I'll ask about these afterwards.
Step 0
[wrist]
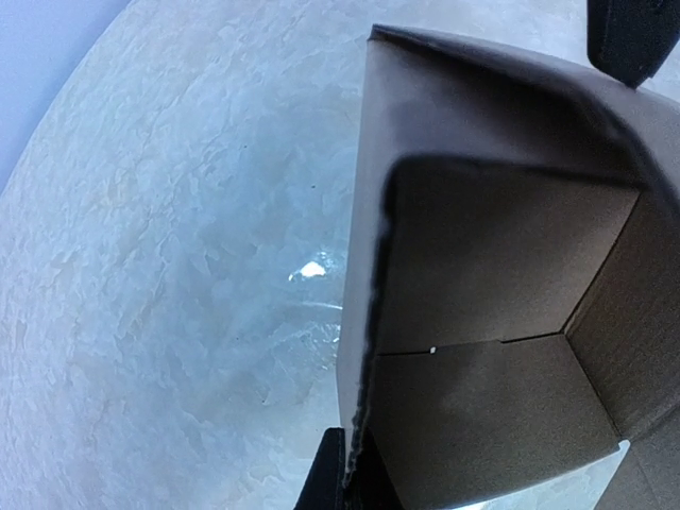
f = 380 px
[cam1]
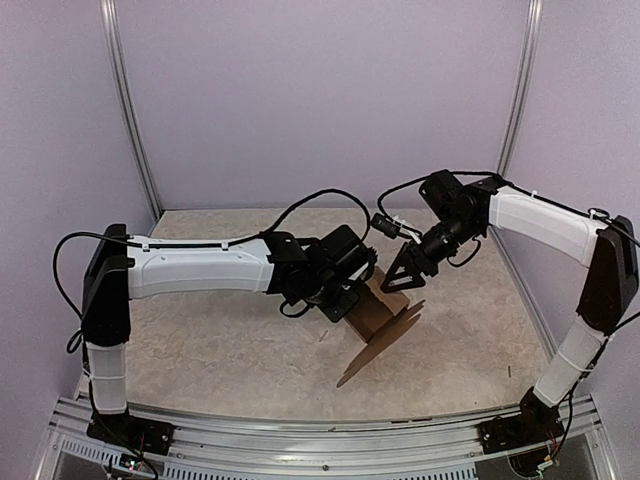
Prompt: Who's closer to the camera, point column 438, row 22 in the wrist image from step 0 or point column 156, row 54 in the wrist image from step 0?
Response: point column 438, row 22 in the wrist image from step 0

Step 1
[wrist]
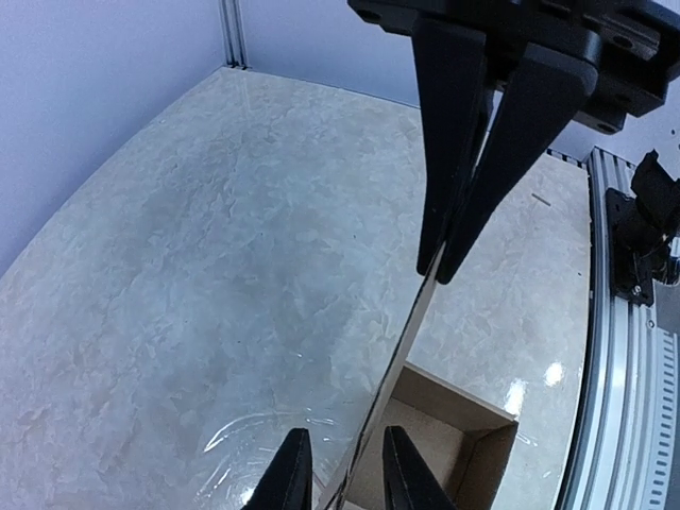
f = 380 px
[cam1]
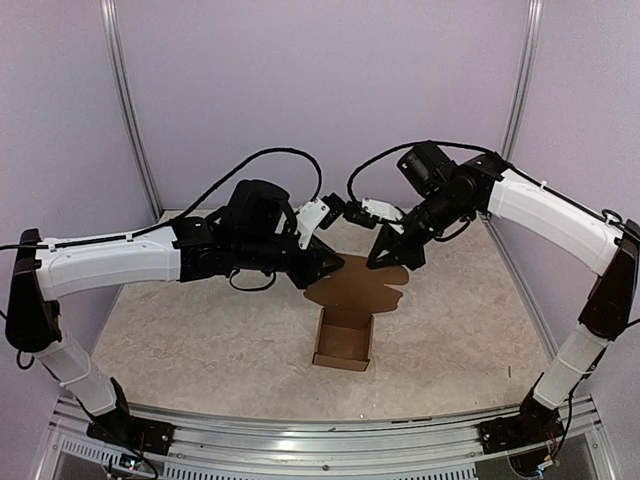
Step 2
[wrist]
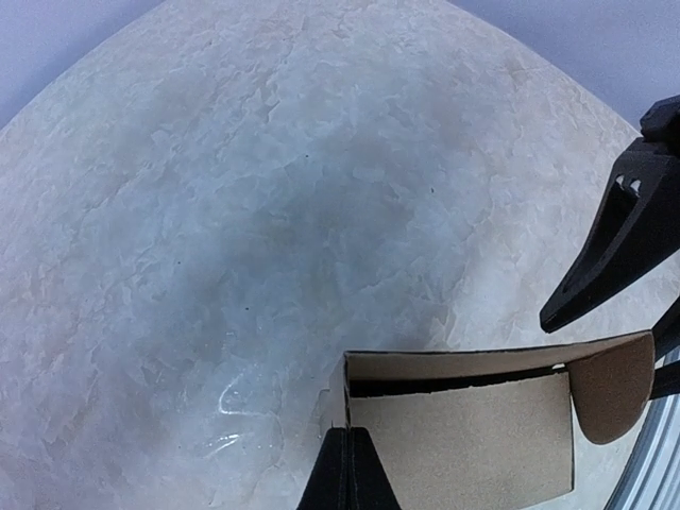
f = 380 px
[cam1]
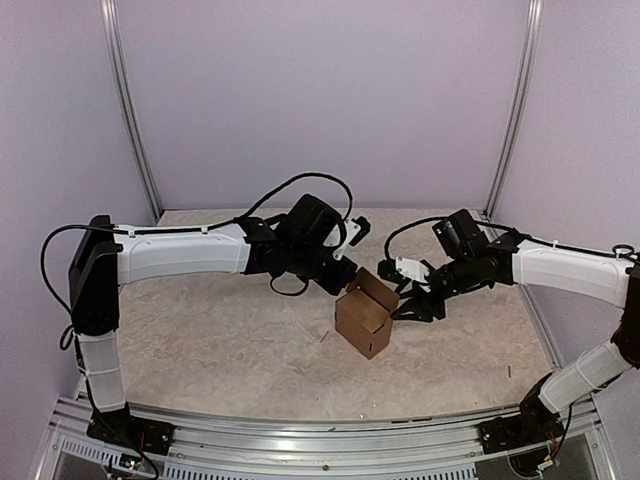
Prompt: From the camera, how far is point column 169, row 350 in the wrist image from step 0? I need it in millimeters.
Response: 241 mm

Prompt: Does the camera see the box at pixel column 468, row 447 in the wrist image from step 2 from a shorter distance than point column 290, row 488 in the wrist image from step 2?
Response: yes

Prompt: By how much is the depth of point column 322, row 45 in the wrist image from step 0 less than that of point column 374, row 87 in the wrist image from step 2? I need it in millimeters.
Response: 87 mm

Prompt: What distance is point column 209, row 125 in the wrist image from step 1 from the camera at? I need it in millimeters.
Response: 546 mm

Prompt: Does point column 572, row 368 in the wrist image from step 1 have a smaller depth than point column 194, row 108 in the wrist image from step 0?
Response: no

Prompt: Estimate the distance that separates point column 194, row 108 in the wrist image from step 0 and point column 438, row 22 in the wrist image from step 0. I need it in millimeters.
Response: 195 mm

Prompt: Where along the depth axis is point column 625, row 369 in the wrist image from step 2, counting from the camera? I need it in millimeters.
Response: 110 mm

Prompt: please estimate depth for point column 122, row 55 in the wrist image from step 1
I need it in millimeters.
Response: 467 mm

